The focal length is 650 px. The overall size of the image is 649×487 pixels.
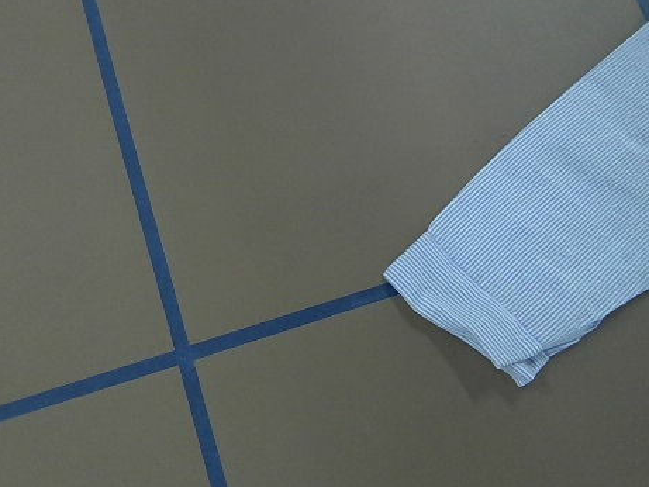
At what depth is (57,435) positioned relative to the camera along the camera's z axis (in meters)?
0.415

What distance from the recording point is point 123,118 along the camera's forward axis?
18.11 inches

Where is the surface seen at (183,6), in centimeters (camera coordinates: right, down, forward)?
(-10.5, -17.6, 48.0)

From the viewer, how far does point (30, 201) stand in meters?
0.445

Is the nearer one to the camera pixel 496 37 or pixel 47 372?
pixel 47 372

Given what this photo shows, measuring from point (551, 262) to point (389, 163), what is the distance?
0.420ft

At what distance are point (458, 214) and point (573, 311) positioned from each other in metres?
0.098

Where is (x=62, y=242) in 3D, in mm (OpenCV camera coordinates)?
(-177, -1, 440)

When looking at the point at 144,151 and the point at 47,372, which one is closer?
the point at 47,372

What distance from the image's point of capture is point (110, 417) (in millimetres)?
418

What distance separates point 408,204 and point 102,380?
23.5cm

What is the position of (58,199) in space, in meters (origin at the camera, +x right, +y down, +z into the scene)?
(-0.183, -0.031, 0.446)

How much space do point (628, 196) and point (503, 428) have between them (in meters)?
0.183

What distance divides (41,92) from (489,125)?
32.1 centimetres

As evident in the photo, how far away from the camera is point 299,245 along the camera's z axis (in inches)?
17.57

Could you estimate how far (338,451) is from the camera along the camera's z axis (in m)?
0.420

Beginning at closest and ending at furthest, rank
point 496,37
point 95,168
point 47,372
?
point 47,372, point 95,168, point 496,37

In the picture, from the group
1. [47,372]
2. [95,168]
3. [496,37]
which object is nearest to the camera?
[47,372]

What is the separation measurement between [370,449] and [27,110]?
332mm

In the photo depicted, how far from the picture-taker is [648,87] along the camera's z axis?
478mm

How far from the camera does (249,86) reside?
469 mm

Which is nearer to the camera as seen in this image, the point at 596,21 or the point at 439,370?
the point at 439,370

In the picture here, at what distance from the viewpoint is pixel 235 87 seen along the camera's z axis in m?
0.468
